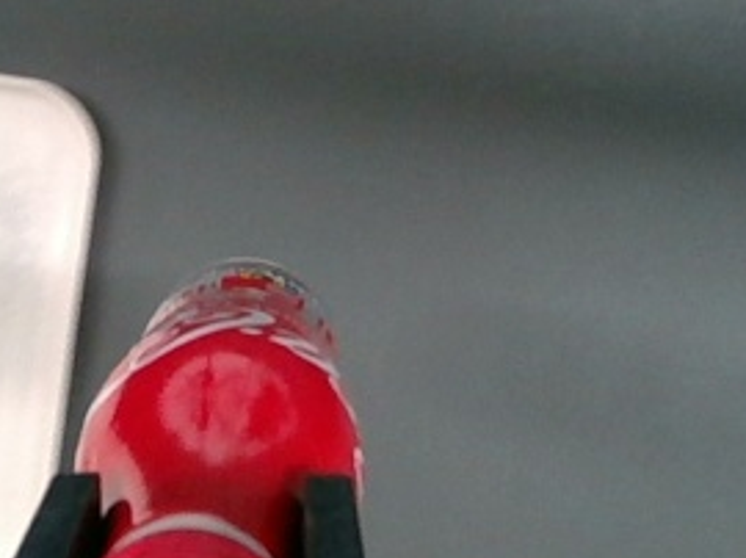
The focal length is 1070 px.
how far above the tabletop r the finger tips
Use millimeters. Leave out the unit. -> 331
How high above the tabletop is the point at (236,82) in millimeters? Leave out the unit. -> 0
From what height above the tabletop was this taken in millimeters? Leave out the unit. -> 484
